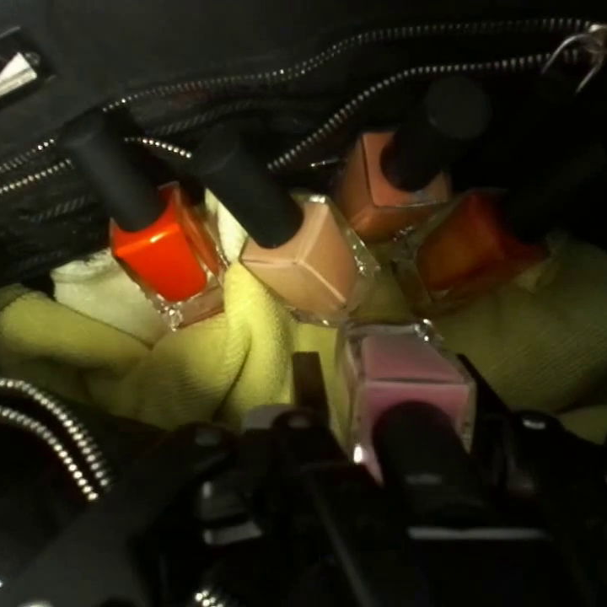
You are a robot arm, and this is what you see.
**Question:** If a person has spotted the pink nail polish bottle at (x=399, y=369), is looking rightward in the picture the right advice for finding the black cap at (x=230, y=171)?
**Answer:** no

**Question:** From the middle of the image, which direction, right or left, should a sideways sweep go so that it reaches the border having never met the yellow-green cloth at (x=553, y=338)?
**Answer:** left

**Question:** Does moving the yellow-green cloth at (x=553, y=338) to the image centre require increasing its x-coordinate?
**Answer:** no

